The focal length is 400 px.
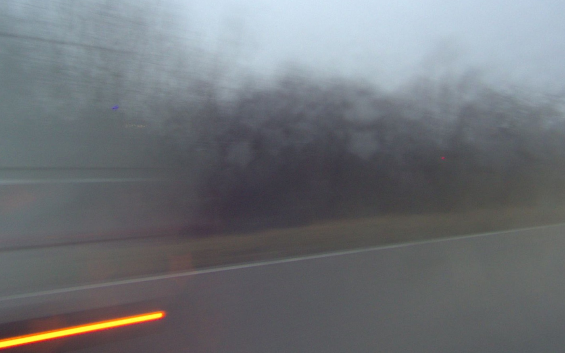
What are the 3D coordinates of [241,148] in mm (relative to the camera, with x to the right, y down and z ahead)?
(-265, -173, 2527)

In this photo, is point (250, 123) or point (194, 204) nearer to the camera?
point (194, 204)

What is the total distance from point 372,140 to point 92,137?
1379 cm

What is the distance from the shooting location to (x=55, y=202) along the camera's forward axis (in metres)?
1.86

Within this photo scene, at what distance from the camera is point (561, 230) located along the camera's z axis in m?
9.81

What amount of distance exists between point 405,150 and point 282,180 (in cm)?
1511

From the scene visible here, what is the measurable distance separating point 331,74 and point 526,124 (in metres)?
13.6

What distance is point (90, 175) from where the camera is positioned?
1.98m

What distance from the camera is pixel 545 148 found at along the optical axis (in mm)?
22624

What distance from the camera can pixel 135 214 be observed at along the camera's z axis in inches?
82.1

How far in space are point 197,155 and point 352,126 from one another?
1255 centimetres

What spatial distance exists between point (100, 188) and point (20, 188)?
0.36m

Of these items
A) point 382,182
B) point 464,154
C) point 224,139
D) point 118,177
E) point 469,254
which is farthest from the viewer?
point 464,154

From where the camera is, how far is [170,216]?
220 cm

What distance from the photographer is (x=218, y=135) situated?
2400 millimetres

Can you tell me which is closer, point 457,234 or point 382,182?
point 457,234

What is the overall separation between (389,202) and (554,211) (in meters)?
5.06

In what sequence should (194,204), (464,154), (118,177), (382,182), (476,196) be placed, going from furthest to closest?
(464,154)
(476,196)
(382,182)
(194,204)
(118,177)

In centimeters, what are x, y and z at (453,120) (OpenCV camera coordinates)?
(775, -251, 1900)

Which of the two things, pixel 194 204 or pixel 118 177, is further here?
pixel 194 204

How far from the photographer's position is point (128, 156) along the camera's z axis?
208 cm

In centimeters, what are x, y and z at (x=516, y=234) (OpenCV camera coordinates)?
(498, 119, 911)

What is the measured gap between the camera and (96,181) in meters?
1.97
